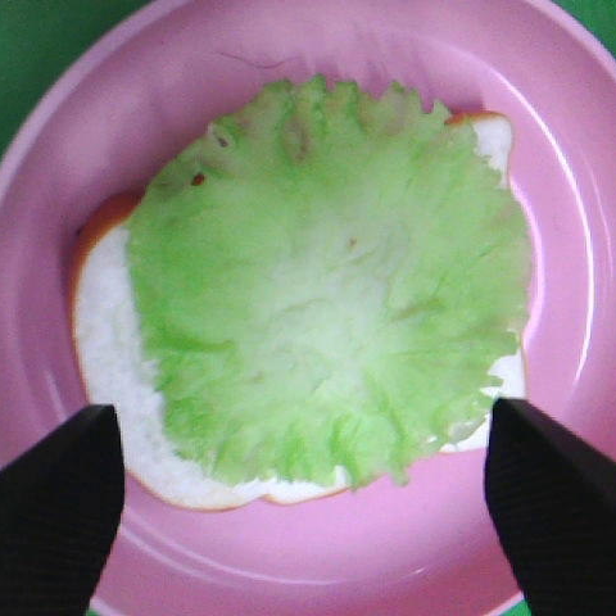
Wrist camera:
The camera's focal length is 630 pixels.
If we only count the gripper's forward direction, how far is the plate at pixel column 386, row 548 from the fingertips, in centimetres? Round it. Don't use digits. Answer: Seven centimetres.
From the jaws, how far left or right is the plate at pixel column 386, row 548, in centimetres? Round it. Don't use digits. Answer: Three centimetres to the right.
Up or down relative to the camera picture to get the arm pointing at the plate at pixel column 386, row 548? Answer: Down.
